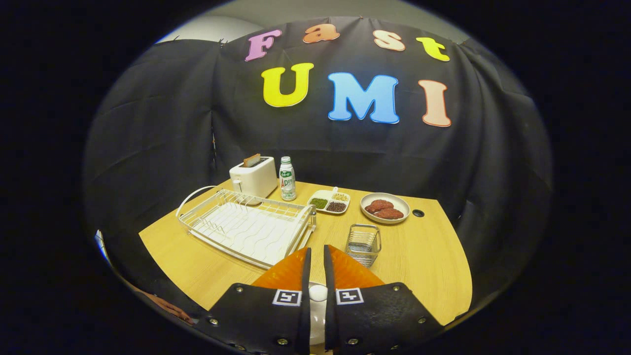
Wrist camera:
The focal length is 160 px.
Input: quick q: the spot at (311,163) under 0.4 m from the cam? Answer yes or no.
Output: no
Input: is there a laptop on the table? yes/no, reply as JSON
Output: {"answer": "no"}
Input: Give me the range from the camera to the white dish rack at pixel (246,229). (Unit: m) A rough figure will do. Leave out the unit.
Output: 0.45
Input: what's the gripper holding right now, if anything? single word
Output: Nothing
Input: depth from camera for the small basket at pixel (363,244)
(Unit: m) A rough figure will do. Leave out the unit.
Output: 0.39
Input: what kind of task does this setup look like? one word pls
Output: Cooking
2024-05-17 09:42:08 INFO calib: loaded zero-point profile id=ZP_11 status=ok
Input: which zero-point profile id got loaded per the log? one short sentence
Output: The loaded zero-point profile id was ZP_11.
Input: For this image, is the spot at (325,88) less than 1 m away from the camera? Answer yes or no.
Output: yes
